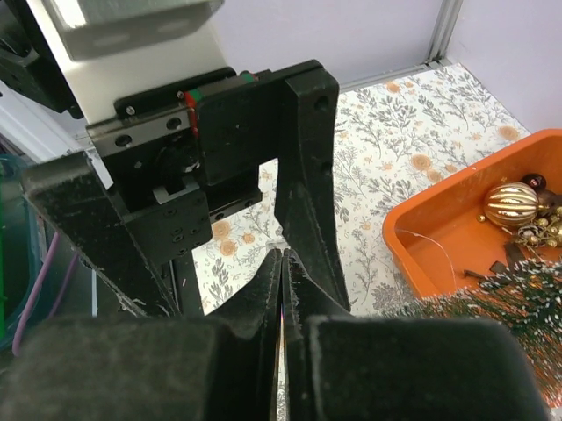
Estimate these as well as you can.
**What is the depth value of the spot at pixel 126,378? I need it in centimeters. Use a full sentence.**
In this image, the depth of the spot at pixel 126,378 is roughly 3.0 centimeters.

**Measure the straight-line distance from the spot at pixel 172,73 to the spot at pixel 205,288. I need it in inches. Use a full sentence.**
The vector from the spot at pixel 172,73 to the spot at pixel 205,288 has a length of 18.3 inches.

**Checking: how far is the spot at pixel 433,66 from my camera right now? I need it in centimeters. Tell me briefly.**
The spot at pixel 433,66 sits 85.2 centimeters from the camera.

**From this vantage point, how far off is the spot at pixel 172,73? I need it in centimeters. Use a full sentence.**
The camera sees the spot at pixel 172,73 at a depth of 13.1 centimeters.

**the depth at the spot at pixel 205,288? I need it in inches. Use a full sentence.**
In camera coordinates, the spot at pixel 205,288 has a depth of 21.8 inches.

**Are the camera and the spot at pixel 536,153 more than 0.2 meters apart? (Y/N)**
Y.

